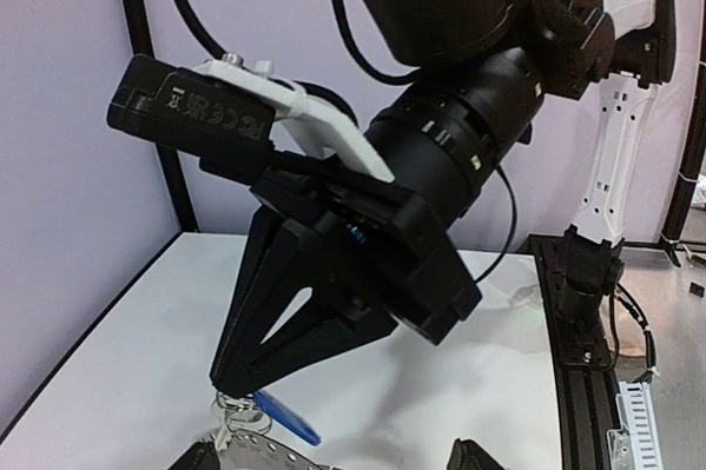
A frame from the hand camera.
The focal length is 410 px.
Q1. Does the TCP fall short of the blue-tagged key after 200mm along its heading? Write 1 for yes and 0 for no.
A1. 0

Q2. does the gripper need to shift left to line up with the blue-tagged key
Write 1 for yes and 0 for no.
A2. 1

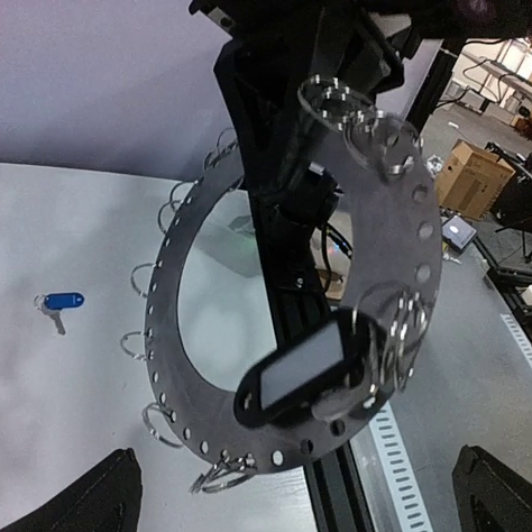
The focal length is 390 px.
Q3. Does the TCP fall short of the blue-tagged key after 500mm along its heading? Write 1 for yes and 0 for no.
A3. 0

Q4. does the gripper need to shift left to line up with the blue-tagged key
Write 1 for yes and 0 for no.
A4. 1

